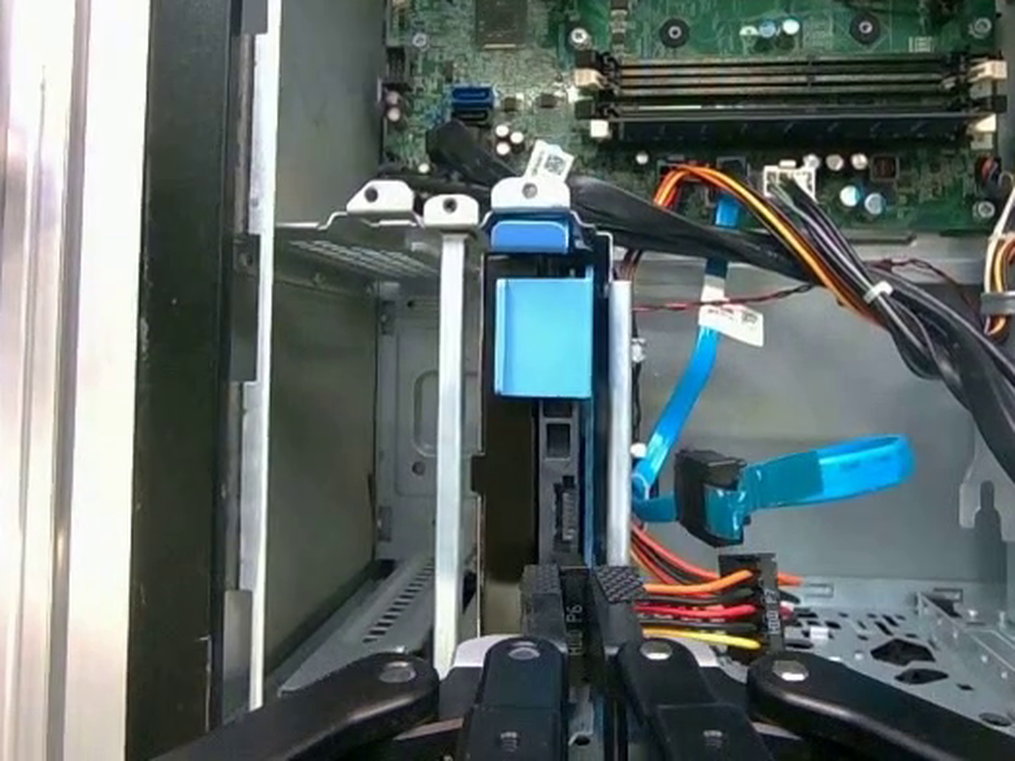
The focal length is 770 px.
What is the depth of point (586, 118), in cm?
29.2
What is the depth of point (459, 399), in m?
0.172
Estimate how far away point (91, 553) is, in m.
0.344
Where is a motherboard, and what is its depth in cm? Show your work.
Position in the image: (628, 0)
Opposite edges: (388, 36), (996, 36)
Apparent size = 996 - 388 = 608 px
Physical size ~ 24.2 cm
Distance from the camera = focal length * physical size / apparent size = 770 * 24.2 / 608 = 30.6 cm
